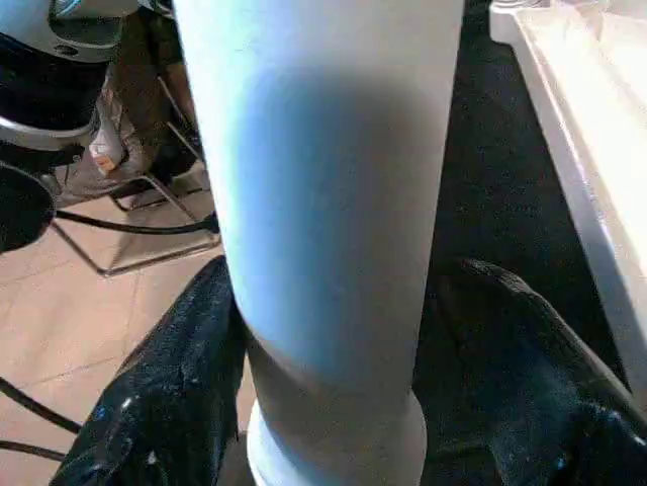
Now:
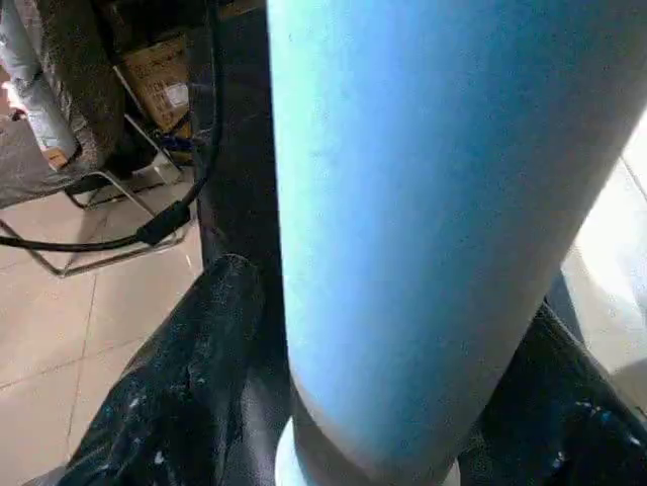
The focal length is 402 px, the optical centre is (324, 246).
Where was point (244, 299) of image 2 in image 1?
on the gripper
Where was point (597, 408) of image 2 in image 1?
on the gripper
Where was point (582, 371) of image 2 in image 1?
on the gripper
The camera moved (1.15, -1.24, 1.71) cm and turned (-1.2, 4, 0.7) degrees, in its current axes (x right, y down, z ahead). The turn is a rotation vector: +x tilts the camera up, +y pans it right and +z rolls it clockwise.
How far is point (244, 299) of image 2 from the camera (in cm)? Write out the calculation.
In image 1: it moves with the camera, so can't triangulate
Depth ≈ 7.9 cm
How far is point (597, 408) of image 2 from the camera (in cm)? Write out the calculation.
In image 1: it moves with the camera, so can't triangulate
Depth ≈ 6.0 cm
